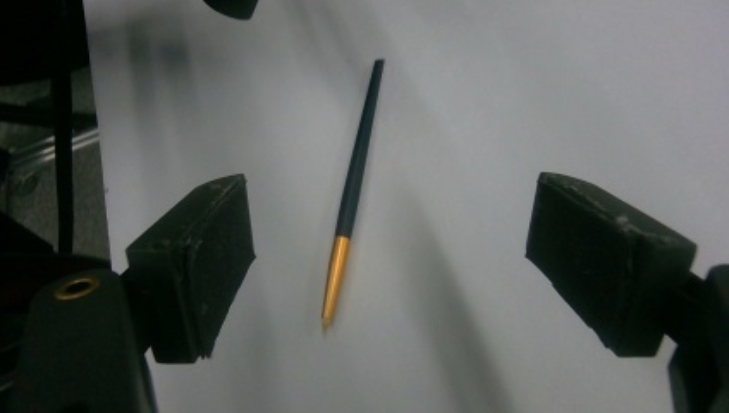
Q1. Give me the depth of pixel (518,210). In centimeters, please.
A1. 16.4 cm

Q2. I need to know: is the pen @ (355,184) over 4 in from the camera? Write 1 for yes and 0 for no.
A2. 1

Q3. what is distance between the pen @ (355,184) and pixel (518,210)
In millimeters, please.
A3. 74 mm

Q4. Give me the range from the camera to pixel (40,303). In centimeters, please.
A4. 6.2 cm

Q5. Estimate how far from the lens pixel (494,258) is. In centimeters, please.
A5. 15.7 cm

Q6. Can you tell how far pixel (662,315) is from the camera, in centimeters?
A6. 7.0 cm

